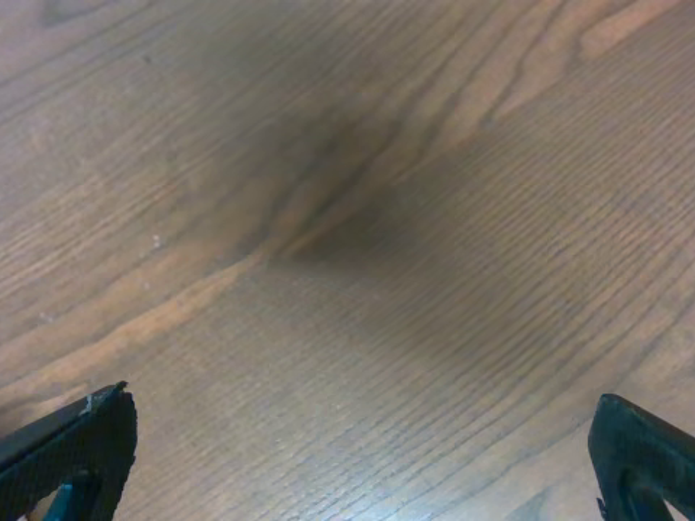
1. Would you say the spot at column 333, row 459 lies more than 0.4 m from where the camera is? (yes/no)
no
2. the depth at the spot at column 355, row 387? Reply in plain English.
The spot at column 355, row 387 lies at roughly 0.261 m from the camera.
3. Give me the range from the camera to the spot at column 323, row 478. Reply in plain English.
From where the picture was taken, the spot at column 323, row 478 is about 0.252 m away.
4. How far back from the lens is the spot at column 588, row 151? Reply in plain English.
By my estimate, the spot at column 588, row 151 is 0.277 m from the camera.
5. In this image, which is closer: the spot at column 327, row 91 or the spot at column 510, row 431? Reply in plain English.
In the comparison between the spot at column 327, row 91 and the spot at column 510, row 431, the closer to the camera is the spot at column 510, row 431.
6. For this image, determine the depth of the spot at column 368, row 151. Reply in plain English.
The distance between the camera and the spot at column 368, row 151 comes out to 0.294 m.
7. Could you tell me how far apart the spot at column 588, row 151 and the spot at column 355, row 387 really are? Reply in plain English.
The distance of the spot at column 588, row 151 from the spot at column 355, row 387 is about 0.196 m.
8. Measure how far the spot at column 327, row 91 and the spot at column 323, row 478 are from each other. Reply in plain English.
Going straight from the spot at column 327, row 91 to the spot at column 323, row 478 covers 0.234 m.
